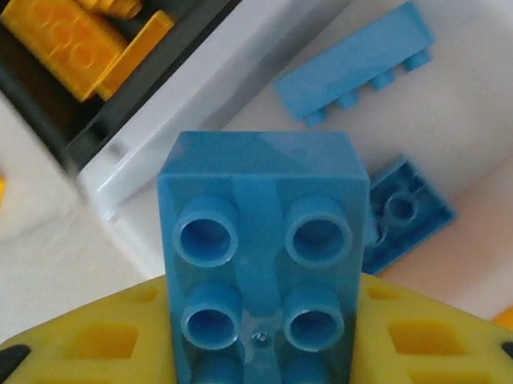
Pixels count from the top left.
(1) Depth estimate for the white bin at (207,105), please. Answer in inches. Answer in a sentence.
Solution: From the lens, the white bin at (207,105) is about 6.3 inches away.
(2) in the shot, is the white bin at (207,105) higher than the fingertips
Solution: Yes.
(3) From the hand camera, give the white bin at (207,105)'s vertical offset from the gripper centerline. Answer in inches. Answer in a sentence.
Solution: In the gripper's frame, the white bin at (207,105) sits relative to its pointing line, up or down, at 0.4 inches up.
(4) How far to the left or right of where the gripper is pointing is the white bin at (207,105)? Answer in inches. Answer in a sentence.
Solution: Measured sideways from the fingers, the position of the white bin at (207,105) is 0.8 inches left.
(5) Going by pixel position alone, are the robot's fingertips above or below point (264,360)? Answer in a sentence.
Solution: In the photo, the robot's fingertips are above point (264,360).
